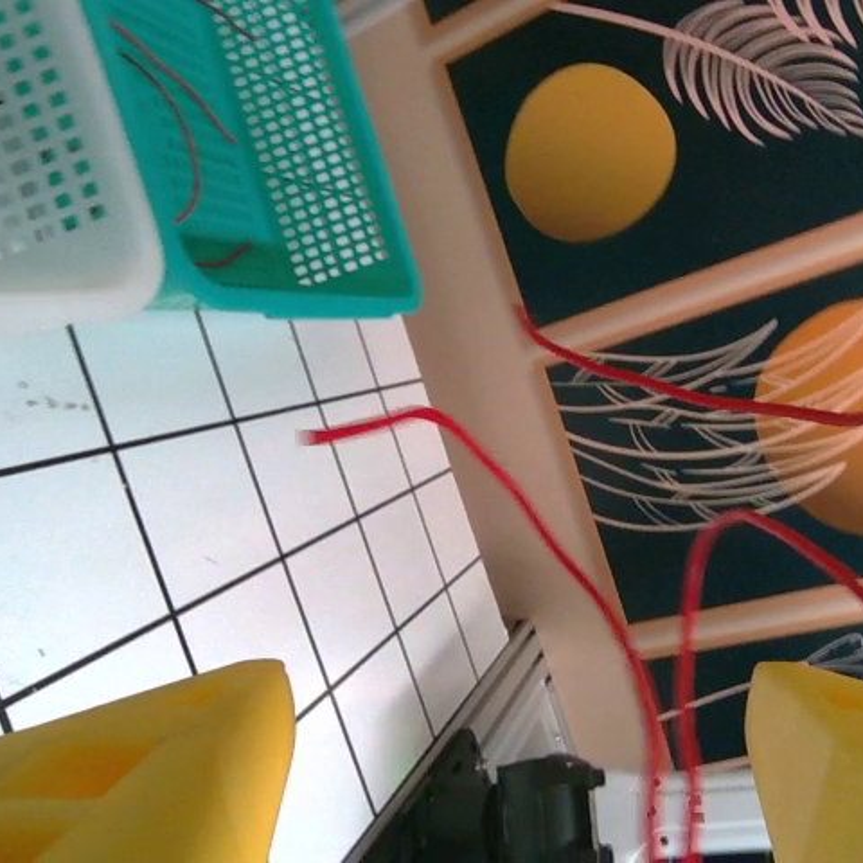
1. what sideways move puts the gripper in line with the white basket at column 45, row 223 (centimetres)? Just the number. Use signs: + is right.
-21.3
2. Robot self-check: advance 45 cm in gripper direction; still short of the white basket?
nope
